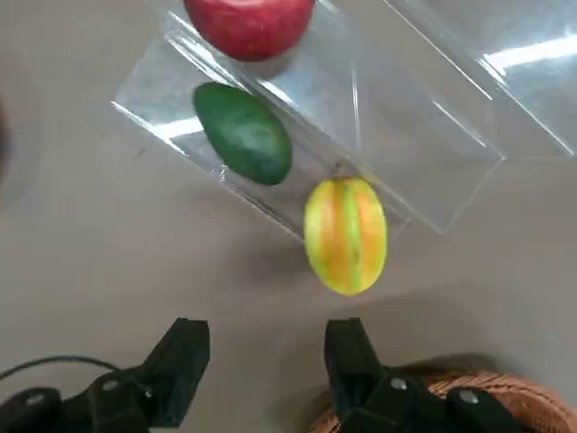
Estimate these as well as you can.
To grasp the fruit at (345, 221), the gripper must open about 6.9 centimeters.
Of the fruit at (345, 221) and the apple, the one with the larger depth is the fruit.
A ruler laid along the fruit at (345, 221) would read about 10.3 centimeters.
